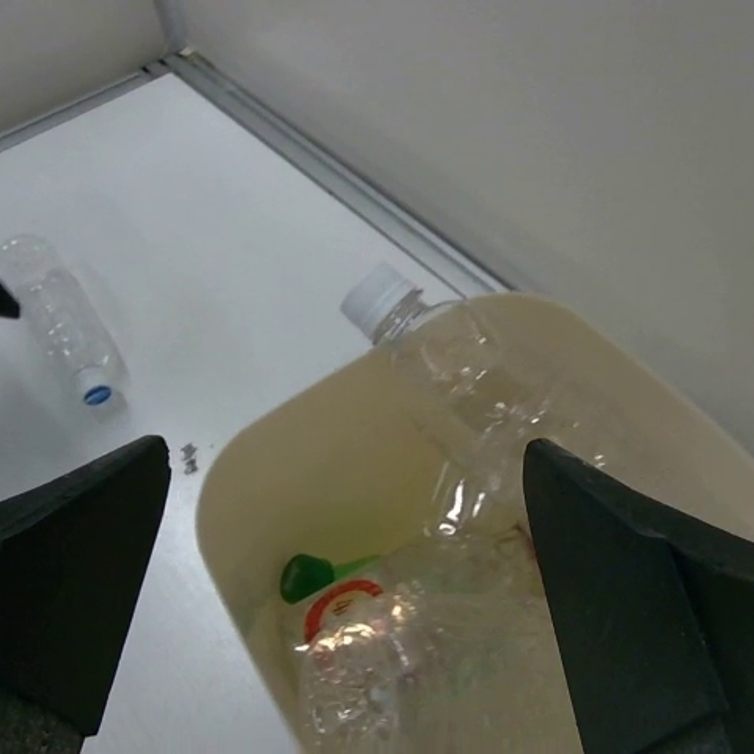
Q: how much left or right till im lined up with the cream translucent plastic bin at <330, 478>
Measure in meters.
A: 0.014 meters to the left
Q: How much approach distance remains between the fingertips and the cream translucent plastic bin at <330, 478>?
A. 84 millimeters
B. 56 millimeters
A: A
